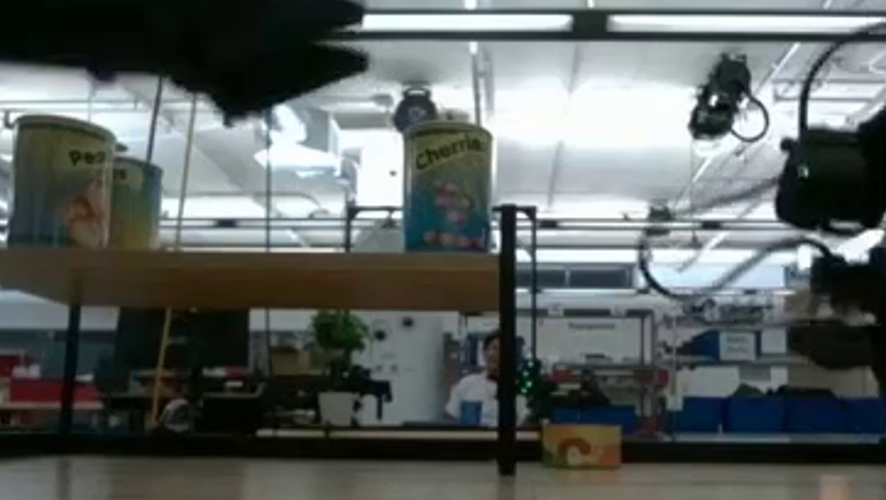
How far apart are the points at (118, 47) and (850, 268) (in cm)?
50.0
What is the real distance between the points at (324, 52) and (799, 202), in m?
0.35
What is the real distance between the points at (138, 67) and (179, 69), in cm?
2.0
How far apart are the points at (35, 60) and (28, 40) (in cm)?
1.4
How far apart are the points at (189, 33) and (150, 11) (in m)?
0.03
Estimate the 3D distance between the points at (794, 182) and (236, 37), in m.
0.40
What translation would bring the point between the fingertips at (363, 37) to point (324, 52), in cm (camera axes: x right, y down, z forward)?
-2.8, -0.4, 3.3
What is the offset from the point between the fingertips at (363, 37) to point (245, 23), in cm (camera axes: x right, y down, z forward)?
-4.4, 1.6, -6.1
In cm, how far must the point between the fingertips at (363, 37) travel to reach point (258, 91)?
7.8
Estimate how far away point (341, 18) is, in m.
0.39
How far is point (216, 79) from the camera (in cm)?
45.9
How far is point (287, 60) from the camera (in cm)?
46.6
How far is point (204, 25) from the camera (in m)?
0.35
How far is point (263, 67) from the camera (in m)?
0.47
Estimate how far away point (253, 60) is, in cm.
46.6
